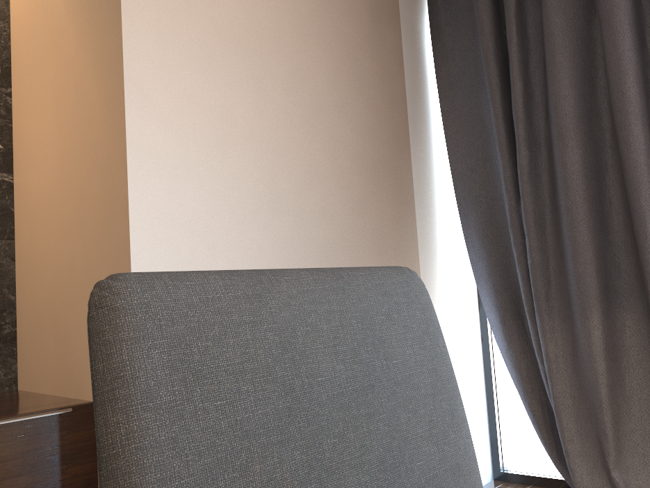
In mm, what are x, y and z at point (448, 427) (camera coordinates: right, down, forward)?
(125, 187, 616)

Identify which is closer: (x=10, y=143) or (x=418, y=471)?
(x=418, y=471)

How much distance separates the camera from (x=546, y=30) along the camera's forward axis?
2.47 meters

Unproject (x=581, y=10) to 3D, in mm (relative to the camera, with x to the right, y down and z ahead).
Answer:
(1069, -977, 2445)

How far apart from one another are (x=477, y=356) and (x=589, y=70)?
55.8 inches

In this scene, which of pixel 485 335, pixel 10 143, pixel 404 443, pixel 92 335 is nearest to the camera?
pixel 92 335

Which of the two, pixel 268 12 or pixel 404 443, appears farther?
pixel 268 12

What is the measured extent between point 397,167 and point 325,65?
1.78ft

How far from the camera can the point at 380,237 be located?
2499mm

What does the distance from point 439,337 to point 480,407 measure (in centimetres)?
244

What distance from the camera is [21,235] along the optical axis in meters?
2.41

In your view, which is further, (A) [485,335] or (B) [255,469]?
(A) [485,335]

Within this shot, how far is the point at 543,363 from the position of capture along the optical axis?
2.49 meters

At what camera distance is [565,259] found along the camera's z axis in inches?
93.6

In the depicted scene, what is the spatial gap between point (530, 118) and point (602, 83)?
324 millimetres

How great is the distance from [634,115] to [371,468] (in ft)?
6.91

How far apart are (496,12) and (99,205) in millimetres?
1917

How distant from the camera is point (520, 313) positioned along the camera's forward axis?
107 inches

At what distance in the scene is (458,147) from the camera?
288 centimetres

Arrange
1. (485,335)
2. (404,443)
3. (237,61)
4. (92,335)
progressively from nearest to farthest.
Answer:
(92,335), (404,443), (237,61), (485,335)

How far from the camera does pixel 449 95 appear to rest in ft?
9.56

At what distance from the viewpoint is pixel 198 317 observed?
0.49m

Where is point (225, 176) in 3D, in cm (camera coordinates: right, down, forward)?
(-31, -21, 197)
